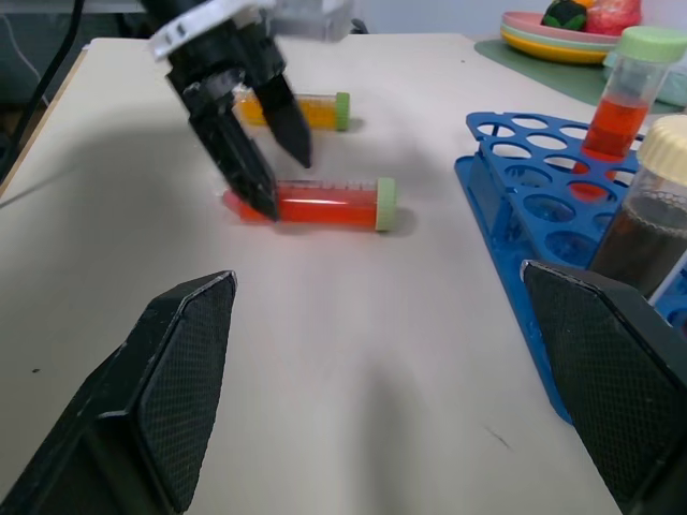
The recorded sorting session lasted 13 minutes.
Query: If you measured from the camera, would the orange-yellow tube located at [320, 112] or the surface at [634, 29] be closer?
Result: the surface at [634, 29]
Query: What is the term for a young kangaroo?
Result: A joey.
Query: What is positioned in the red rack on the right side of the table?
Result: The rack is blue rather than red, and it holds capped tubes.
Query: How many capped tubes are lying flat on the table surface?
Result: Two capped tubes are lying flat on the table surface.
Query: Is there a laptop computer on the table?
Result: No, there is not.
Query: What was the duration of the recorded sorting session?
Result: The recorded sorting session lasted 13 minutes.
